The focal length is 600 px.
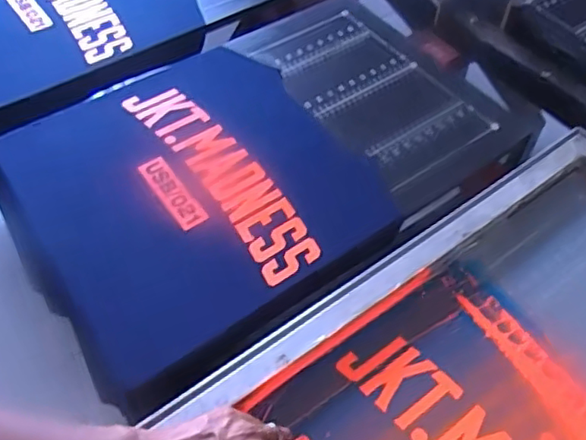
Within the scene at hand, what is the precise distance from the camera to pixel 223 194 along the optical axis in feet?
2.374

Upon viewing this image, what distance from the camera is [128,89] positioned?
819 millimetres

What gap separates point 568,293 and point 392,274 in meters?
0.199

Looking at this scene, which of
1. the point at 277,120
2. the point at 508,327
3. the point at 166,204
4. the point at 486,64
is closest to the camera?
the point at 508,327

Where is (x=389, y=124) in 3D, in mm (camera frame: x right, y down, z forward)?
(131, -130, 803)

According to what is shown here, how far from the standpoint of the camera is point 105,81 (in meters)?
0.854

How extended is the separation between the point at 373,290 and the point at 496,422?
168mm

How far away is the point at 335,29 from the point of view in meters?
0.909

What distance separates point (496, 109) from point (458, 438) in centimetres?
46.0

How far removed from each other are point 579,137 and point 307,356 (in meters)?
0.454

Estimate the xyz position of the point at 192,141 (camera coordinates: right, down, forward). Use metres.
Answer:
(-0.130, -0.102, 0.776)

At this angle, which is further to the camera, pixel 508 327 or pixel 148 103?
pixel 148 103

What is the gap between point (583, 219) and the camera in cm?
70.4

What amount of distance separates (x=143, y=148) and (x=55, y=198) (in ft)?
0.410

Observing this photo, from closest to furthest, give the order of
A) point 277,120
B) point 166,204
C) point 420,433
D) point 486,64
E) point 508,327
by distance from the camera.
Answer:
point 420,433, point 508,327, point 166,204, point 277,120, point 486,64

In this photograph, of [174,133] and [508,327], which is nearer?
[508,327]

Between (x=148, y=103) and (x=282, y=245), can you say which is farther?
(x=148, y=103)

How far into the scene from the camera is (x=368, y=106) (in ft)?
2.716

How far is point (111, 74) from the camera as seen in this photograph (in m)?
0.855

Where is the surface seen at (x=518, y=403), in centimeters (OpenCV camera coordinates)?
(21.7, 17.5, 57.9)

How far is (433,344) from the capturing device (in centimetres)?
61.5

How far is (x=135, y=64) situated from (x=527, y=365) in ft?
2.142

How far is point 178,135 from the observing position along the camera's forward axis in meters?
0.779
